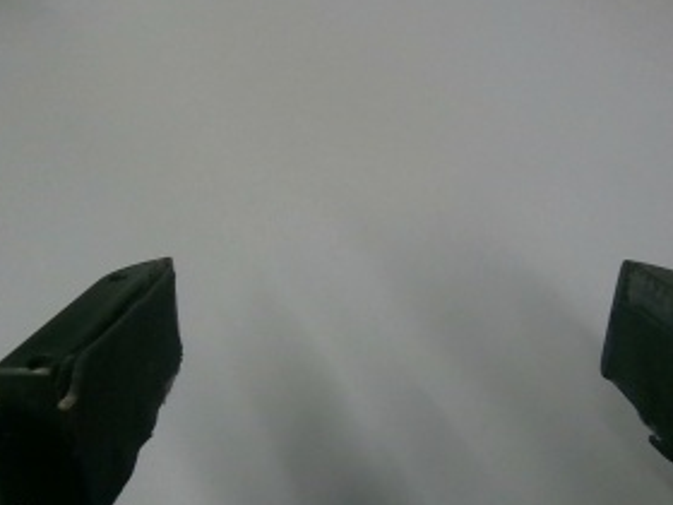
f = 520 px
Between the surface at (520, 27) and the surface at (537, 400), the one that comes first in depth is the surface at (537, 400).
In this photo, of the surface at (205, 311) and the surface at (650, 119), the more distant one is the surface at (650, 119).
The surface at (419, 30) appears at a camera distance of 0.255m.
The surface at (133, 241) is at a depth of 0.196m.
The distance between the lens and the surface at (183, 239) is 0.193m.
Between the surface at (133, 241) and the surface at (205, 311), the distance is 0.046m.
